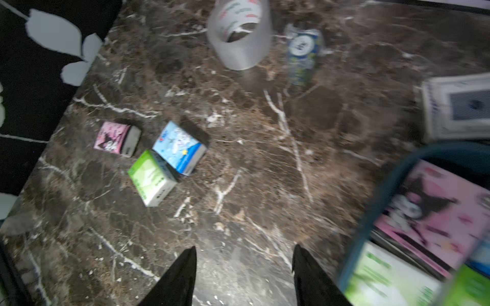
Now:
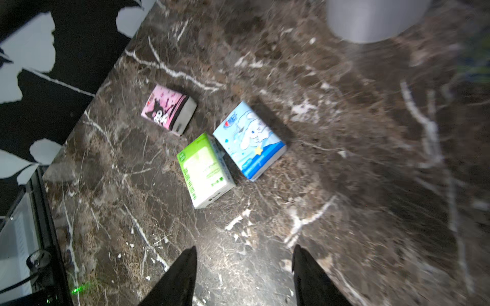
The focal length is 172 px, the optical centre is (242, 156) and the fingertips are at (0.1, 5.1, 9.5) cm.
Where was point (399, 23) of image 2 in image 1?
[257, 56]
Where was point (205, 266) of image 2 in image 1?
[164, 251]
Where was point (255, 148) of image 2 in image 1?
[182, 151]
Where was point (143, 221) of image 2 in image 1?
[109, 235]
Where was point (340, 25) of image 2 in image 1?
[226, 61]
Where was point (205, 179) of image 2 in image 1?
[150, 182]
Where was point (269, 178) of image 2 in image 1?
[199, 170]
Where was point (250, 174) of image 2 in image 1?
[181, 169]
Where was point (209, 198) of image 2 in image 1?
[156, 195]
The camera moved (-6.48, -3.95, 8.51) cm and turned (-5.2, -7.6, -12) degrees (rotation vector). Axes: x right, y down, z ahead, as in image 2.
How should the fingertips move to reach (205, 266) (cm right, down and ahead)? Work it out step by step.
In image 1: (164, 251)
Lens distortion: small
Corrected for the turn = (164, 251) rotated by (5.2, 7.6, 12) degrees = (178, 213)
Disparity in y = 213 − 266 = -53 px
Pixels from centre = 213 − 156 = 57 px
Depth = (focal length × move down − pixels from centre × move ahead) ÷ disparity = (172 × (-3.95) − 57 × 8.51) ÷ (-53) = (-679.4 − 485.07) ÷ (-53) = -1164.47 ÷ (-53) = 22.0 cm
Right of the camera ≈ -4.7 cm
Down from the camera ≈ 13.1 cm
Offset = (right, down, depth) − fingertips = (-4.7, 13.1, 22.0) − (0.1, 5.1, 9.5) = (-4.8, 8.0, 12.5) cm
Is that point where the fingertips would close? no
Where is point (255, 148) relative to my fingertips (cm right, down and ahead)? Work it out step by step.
In image 1: (182, 151)
Lens distortion: small
Corrected for the turn = (182, 151) rotated by (5.2, 7.6, 12) degrees = (210, 126)
Disparity in x = 210 − 255 = -45 px
Pixels from centre = 210 − 242 = -32 px
Depth = (focal length × move right − pixels from centre × move ahead) ÷ disparity = (172 × (-6.48) − (-32) × 8.51) ÷ (-45) = (-1114.56 − (-272.32)) ÷ (-45) = -842.24 ÷ (-45) = 18.7 cm
Right of the camera = (x − centre x) × depth ÷ focal length = (255 − 242) × 18.7 ÷ 172 = 1.4 cm
Down from the camera = (y − centre y) × depth ÷ focal length = (148 − 156) × 18.7 ÷ 172 = -0.9 cm
Offset = (right, down, depth) − fingertips = (1.4, -0.9, 18.7) − (0.1, 5.1, 9.5) = (1.3, -6.0, 9.2) cm
Is that point where the fingertips would close? no
